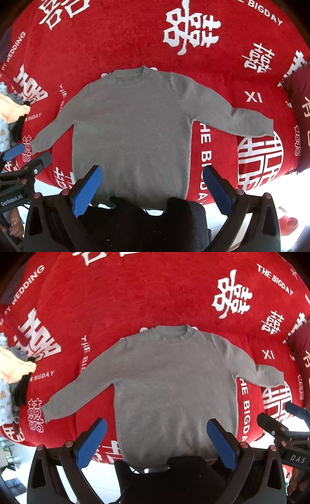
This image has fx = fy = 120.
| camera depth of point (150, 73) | 42 centimetres |
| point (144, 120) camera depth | 38 centimetres |
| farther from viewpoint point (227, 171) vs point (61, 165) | Point (61, 165) |
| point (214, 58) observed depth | 35 centimetres |
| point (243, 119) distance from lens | 37 centimetres |
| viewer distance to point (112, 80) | 43 centimetres |
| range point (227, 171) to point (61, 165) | 65 centimetres |
